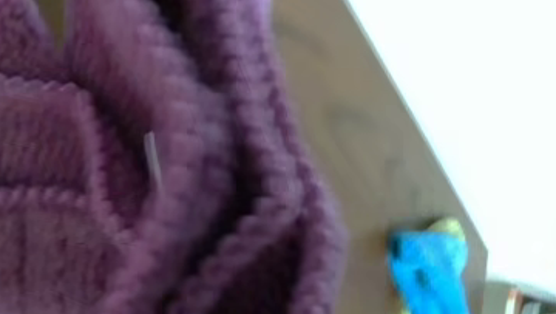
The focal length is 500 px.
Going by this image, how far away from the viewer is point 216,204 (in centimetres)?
7.4

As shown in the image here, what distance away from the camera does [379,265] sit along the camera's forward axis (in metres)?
0.52

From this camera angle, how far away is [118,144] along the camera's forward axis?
0.297 ft

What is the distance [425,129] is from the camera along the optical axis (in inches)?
26.09

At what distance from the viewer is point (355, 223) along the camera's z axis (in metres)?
0.47

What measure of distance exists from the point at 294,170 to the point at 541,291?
130.6cm

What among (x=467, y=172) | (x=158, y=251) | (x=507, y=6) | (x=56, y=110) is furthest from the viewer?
(x=467, y=172)

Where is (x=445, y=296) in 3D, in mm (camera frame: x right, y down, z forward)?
(177, 148, 543)

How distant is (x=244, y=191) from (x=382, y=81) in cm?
46.9

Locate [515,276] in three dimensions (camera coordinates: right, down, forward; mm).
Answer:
(523, 265, 1142)

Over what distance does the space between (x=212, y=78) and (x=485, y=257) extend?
979mm

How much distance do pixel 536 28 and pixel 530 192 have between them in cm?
36.1

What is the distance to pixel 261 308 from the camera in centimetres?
7.7

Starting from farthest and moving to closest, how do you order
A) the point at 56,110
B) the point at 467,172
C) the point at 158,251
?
the point at 467,172, the point at 56,110, the point at 158,251

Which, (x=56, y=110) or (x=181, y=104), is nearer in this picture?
(x=181, y=104)

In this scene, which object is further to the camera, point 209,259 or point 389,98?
point 389,98

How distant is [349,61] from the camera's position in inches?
18.12

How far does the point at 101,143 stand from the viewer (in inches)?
3.52

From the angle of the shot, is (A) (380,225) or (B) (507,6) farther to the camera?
(A) (380,225)

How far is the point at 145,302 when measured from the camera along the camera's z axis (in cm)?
7.0

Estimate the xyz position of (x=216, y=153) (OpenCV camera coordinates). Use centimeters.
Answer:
(-0.9, 0.0, 7.4)

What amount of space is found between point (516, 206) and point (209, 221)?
0.85 m

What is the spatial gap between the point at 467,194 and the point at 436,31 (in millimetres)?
386
